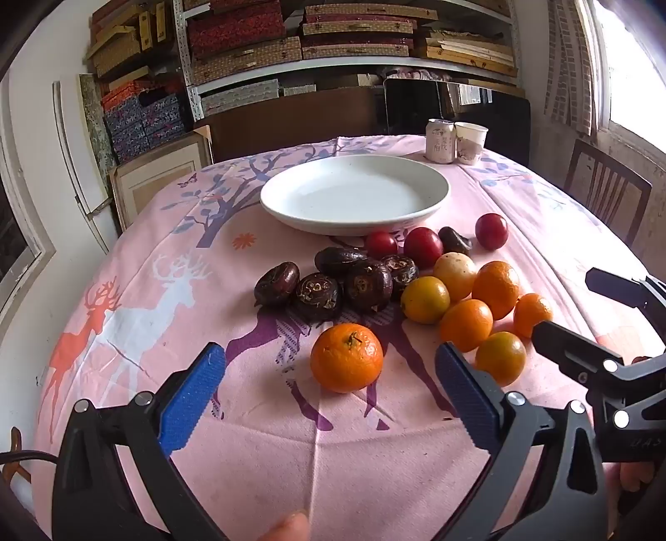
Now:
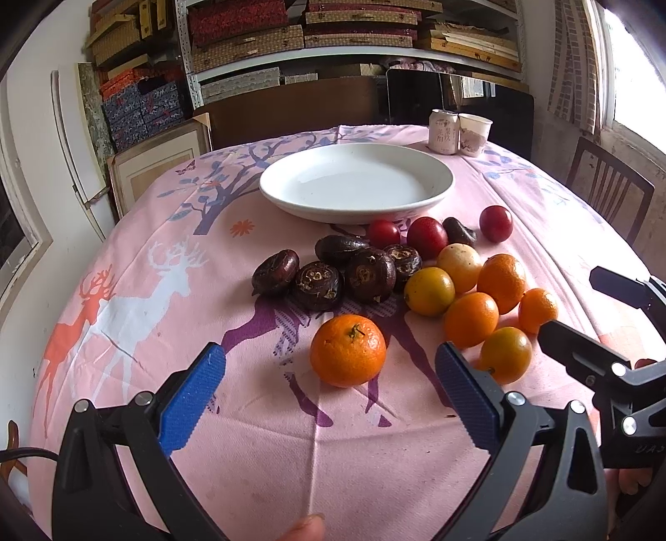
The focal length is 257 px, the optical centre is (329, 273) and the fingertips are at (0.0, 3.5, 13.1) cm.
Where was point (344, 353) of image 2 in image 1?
[342, 359]
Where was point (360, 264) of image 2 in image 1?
[357, 275]
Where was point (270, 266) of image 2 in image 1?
[272, 278]
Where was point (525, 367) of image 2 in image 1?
[520, 370]
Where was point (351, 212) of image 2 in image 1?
[349, 224]
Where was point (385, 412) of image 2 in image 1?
[383, 416]
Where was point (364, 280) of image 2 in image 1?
[362, 290]
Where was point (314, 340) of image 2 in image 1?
[314, 348]
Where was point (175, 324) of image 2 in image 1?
[181, 334]
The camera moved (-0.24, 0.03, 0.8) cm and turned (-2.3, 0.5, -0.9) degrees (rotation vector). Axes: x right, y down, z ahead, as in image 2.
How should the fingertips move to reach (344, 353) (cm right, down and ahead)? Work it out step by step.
Same point in image 1: (342, 359)
Lens distortion: small
Without the rotation = (342, 359) rotated by (2.3, -0.5, 0.9) degrees = (338, 348)
Parallax in x = 338 - 344 = -6 px, too small to triangulate
Estimated depth ~ 13.3 cm
Right of the camera ~ 0.8 cm
Down from the camera ~ 4.3 cm
Offset = (right, down, depth) - fingertips = (0.8, 4.3, 13.3) - (0.0, 3.5, 13.1) = (0.8, 0.8, 0.2) cm
Would closing now pinch that exact spot? yes
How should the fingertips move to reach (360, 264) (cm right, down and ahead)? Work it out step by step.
Same point in image 1: (357, 275)
Lens distortion: small
Without the rotation = (357, 275) rotated by (2.3, -0.5, 0.9) degrees = (355, 265)
Parallax in x = 355 - 360 = -5 px, too small to triangulate
Estimated depth ~ 19.2 cm
Right of the camera = (x - centre x) * depth / focal length = (360 - 329) * 19.2 / 257 = 2.3 cm
Down from the camera = (y - centre y) * depth / focal length = (264 - 273) * 19.2 / 257 = -0.7 cm
Offset = (right, down, depth) - fingertips = (2.3, -0.7, 19.2) - (0.0, 3.5, 13.1) = (2.3, -4.2, 6.1) cm
Would closing now pinch that exact spot? no
